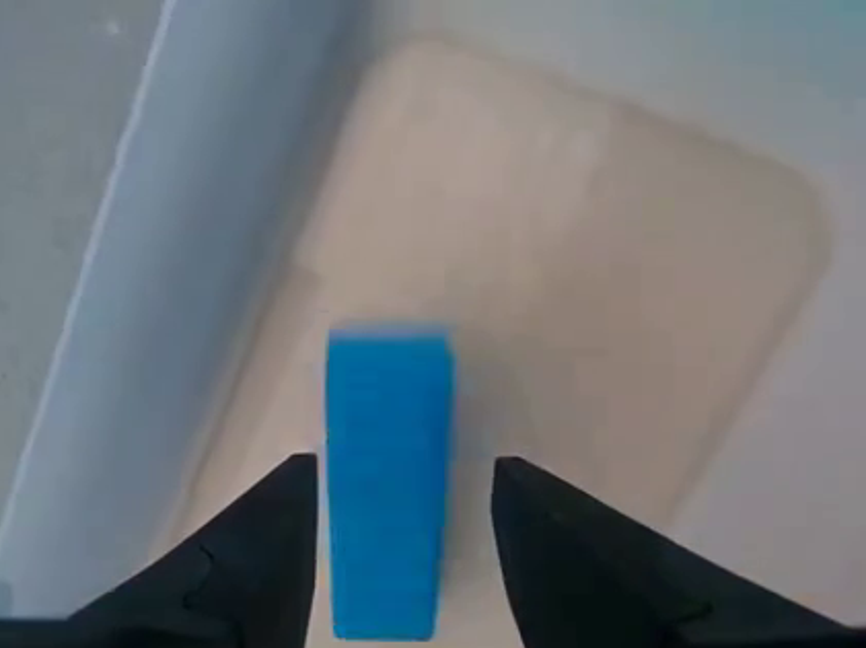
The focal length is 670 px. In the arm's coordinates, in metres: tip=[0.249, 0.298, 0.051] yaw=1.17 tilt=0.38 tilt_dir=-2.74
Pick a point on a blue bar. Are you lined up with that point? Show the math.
Blue bar: at (387, 484)
Where the gripper would land: (436, 462)
Gap right in the image ≈ -0.009 m
Gap up in the image ≈ -0.004 m
Image right, in the arm's axes = (cos(yaw), sin(yaw)) = (cos(1.17), sin(1.17)) = (0.390, 0.921)
Image up, in the arm's axes = (-sin(yaw), cos(yaw)) = (-0.921, 0.390)
Move = gap right × image right + gap up × image up = -0.009 × (0.390, 0.921) + (-0.004) × (-0.921, 0.390) = (0.000, -0.010) m
New position = tip + move = (0.249, 0.298) + (0.000, -0.010) = (0.249, 0.288) m
Distance to move = √(0.000² + (-0.010)²) = 0.010 m
Lined up (within 0.02 m)? 0.010 < 0.02, so yes
